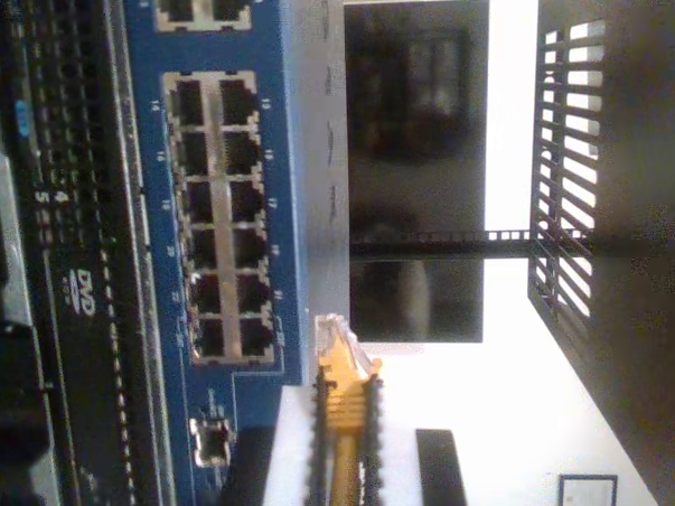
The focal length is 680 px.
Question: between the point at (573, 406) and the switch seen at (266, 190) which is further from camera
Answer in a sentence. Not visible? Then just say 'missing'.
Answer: The more distant is the point at (573, 406).

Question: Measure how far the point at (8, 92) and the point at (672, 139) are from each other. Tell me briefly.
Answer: About 10 inches.

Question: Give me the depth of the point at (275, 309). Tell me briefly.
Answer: Close to 8 inches.

